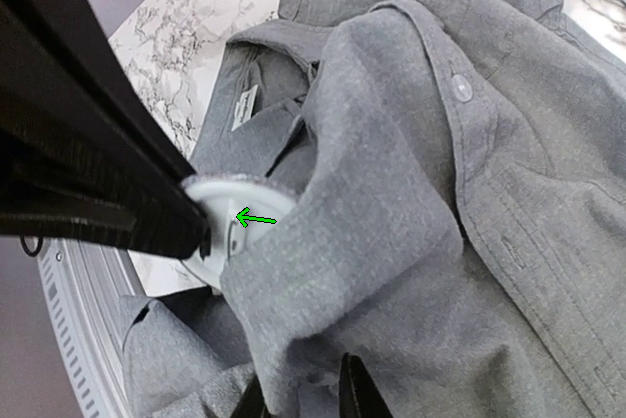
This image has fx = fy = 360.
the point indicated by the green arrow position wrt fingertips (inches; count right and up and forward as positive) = (-0.6, +2.0, +0.2)
